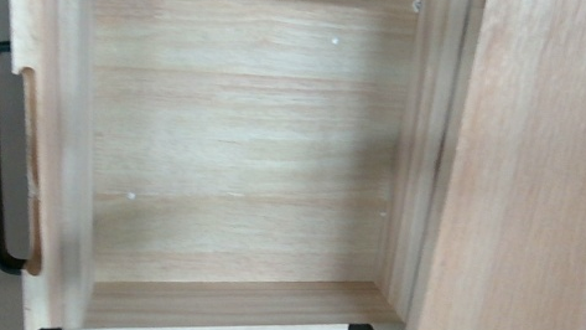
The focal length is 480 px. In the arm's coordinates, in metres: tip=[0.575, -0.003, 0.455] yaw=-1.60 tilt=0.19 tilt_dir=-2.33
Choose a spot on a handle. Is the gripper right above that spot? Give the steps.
Handle: pixel (10, 264)
Where the gripper would land: (179, 135)
Error right in the image ≈ -0.126 m
Error up in the image ≈ -0.075 m
Image right, in the arm's axes = (cos(yaw), sin(yaw)) = (cos(-1.60), sin(-1.60)) = (-0.029, -1.000)
Image up, in the arm's axes = (-sin(yaw), cos(yaw)) = (1.000, -0.029)
Move = error right · image right + error up · image up = -0.126 · (-0.029, -1.000) + (-0.075) · (1.000, -0.029) = (-0.071, 0.128) m
Goal = tip + move = (0.575, -0.003) + (-0.071, 0.128) = (0.504, 0.125) m
Length of the move = √((-0.071)² + 0.128²) = 0.146 m
Lined up (within 0.02 m)? 0.146 ≥ 0.02, so no
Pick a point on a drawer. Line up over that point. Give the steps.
Drawer: pixel (286, 147)
Where the gripper would land: (179, 135)
Error right in the image ≈ 0.090 m
Error up in the image ≈ -0.014 m
Image right, in the arm's axes = (cos(yaw), sin(yaw)) = (cos(-1.60), sin(-1.60)) = (-0.029, -1.000)
Image up, in the arm's axes = (-sin(yaw), cos(yaw)) = (1.000, -0.029)
Move = error right · image right + error up · image up = 0.090 · (-0.029, -1.000) + (-0.014) · (1.000, -0.029) = (-0.017, -0.090) m
Goal = tip + move = (0.575, -0.003) + (-0.017, -0.090) = (0.558, -0.093) m
Length of the move = √((-0.017)² + (-0.090)²) = 0.092 m
Lined up before the move (within 0.02 m)? 0.092 ≥ 0.02, so no
